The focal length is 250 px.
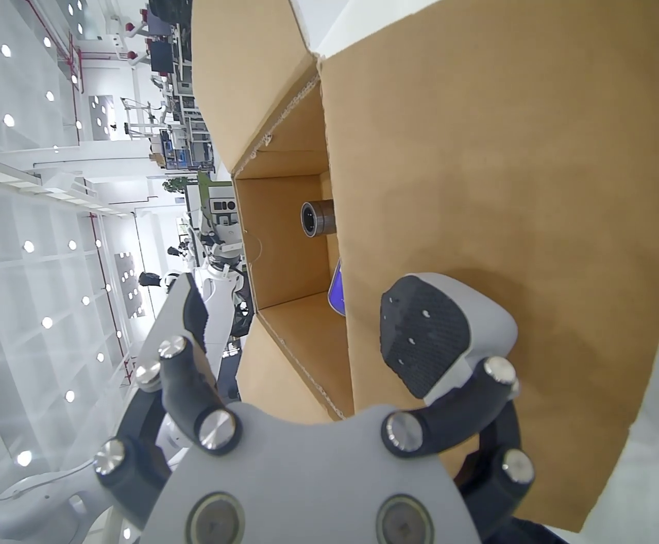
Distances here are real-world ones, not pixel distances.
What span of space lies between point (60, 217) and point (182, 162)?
279.7 cm

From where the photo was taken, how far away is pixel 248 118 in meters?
0.206

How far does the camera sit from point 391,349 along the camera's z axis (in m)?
0.100

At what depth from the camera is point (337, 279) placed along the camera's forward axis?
1.057ft

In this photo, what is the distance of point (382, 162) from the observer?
102 millimetres

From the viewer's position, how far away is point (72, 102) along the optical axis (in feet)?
15.944

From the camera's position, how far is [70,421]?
3926 mm

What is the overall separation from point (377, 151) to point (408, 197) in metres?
0.024

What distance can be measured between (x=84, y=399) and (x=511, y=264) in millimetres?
6942

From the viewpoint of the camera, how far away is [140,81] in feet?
16.821

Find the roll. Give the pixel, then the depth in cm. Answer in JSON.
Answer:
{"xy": [314, 218], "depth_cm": 33.1}

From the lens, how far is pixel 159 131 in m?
5.230

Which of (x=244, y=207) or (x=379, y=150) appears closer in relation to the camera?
(x=379, y=150)

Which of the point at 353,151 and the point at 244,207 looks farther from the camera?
the point at 244,207

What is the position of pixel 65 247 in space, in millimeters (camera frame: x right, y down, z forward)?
(-5605, -494, 4681)

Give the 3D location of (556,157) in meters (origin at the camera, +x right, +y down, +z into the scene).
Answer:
(0.062, -0.031, 0.063)

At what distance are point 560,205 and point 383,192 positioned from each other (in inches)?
2.36

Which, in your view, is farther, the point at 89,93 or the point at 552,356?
the point at 89,93
